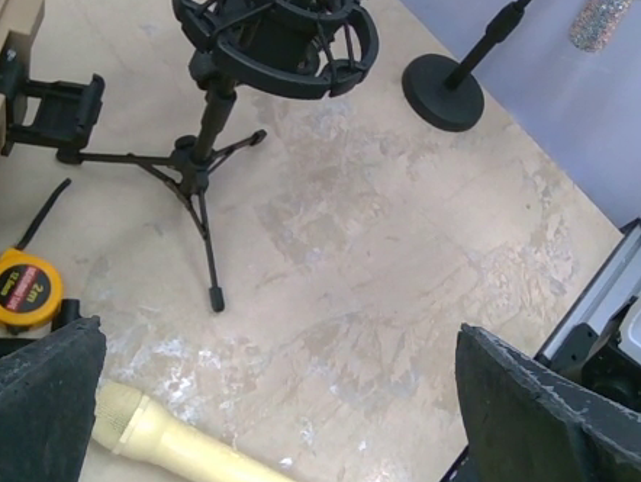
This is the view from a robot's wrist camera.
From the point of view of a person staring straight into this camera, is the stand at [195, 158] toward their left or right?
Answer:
Right
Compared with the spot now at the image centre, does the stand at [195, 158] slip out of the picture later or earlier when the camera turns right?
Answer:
Earlier
